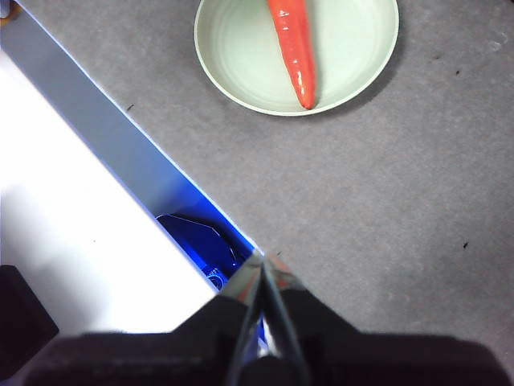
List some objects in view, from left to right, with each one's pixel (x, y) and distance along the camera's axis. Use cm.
1. black plastic part: [26, 327], 32.8 cm
2. light green plate: [238, 47], 38.3 cm
3. red chili pepper: [290, 17], 34.6 cm

